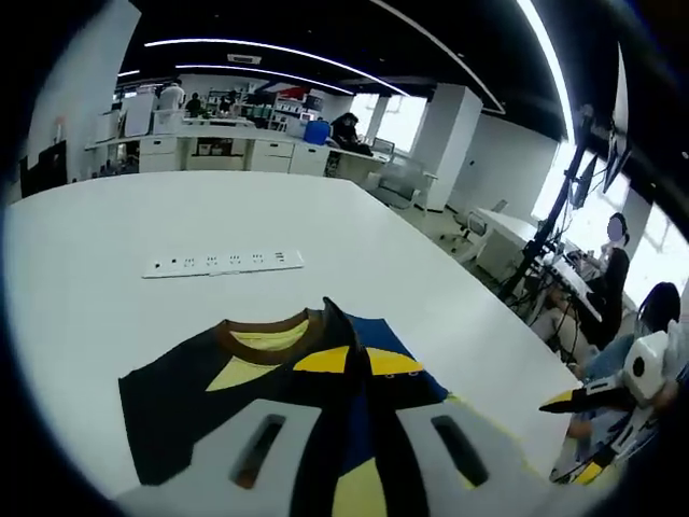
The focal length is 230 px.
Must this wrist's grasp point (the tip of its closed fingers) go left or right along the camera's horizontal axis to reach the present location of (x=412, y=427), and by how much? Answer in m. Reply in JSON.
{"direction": "right", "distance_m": 0.019}

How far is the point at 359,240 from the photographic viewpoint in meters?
0.55

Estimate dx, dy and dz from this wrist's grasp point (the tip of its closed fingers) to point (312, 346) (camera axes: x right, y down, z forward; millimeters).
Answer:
(-49, 62, 135)

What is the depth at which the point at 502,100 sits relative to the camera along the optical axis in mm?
3140

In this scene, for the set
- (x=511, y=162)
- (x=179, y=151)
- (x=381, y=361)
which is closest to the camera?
(x=381, y=361)

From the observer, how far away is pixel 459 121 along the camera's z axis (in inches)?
139.39

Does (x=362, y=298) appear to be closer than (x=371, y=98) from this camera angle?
Yes

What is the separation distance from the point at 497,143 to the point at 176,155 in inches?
217.49

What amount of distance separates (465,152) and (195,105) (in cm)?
586.6

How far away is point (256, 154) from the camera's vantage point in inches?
72.45

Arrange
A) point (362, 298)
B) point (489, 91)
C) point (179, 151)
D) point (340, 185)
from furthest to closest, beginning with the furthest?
point (489, 91), point (179, 151), point (340, 185), point (362, 298)

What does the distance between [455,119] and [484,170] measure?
135.9 cm

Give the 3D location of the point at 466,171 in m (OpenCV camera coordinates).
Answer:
(2.559, -1.888, 4.518)

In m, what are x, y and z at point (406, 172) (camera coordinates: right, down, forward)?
(0.632, -0.998, 2.617)

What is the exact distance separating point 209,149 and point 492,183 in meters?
5.82

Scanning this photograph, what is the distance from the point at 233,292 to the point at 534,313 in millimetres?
1934

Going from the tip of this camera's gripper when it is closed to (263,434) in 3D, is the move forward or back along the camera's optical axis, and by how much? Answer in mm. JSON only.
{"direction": "back", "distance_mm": 78}

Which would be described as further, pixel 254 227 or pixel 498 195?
pixel 498 195

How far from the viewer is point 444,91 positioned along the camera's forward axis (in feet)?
11.72

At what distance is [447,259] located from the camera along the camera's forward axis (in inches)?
24.44

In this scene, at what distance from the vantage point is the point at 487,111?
3873 mm

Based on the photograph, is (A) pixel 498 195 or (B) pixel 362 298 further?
(A) pixel 498 195

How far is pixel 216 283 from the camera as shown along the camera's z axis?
0.29 metres

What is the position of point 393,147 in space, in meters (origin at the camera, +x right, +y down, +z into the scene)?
(0.783, -2.170, 4.203)

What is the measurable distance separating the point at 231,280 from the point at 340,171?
11.681 feet

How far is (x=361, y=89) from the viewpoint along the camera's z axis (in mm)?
5762

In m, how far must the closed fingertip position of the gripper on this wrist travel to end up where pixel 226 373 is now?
0.17
